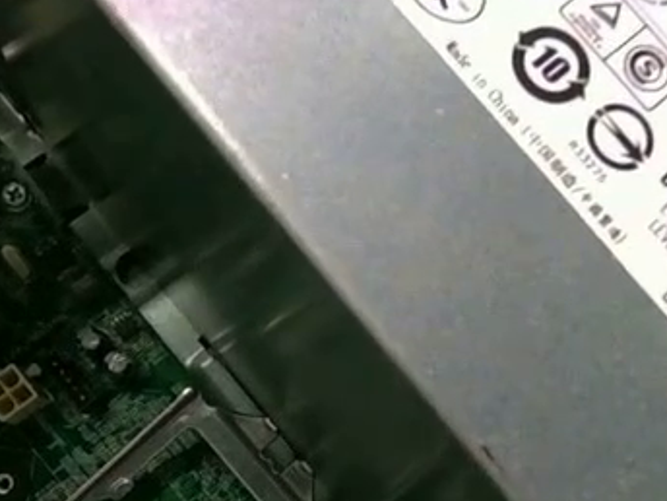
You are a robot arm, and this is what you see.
closest between the spot at pixel (169, 301) and the spot at pixel (322, 375)	The spot at pixel (322, 375)
Euclidean distance the spot at pixel (183, 167) to the spot at pixel (169, 301)	132 millimetres
the spot at pixel (43, 127) observed depth	182 millimetres
camera-to-spot at pixel (208, 210) distance	81 millimetres
